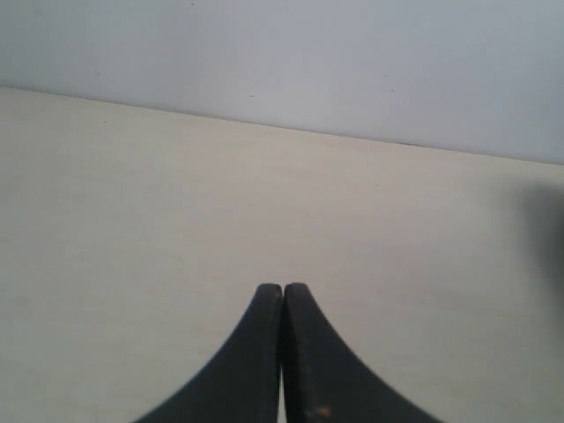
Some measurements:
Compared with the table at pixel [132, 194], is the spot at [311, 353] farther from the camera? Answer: No
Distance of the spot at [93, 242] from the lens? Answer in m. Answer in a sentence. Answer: The spot at [93, 242] is at a depth of 0.415m.
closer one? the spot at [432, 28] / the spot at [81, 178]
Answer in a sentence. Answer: When the spot at [432, 28] and the spot at [81, 178] are compared by distance to the camera, the closer is the spot at [81, 178].
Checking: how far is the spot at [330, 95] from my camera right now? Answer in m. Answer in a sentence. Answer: The spot at [330, 95] lies at roughly 0.663m from the camera.
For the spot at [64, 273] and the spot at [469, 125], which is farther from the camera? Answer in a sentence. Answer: Depth comparison of the spot at [64, 273] and the spot at [469, 125]: the farther is the spot at [469, 125].
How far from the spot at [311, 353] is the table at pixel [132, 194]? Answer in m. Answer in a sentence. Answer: As the crow flies, the table at pixel [132, 194] to the spot at [311, 353] is 0.445m.
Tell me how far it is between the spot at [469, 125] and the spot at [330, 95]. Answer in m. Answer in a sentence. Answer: The 3D distance between the spot at [469, 125] and the spot at [330, 95] comes to 0.215m.
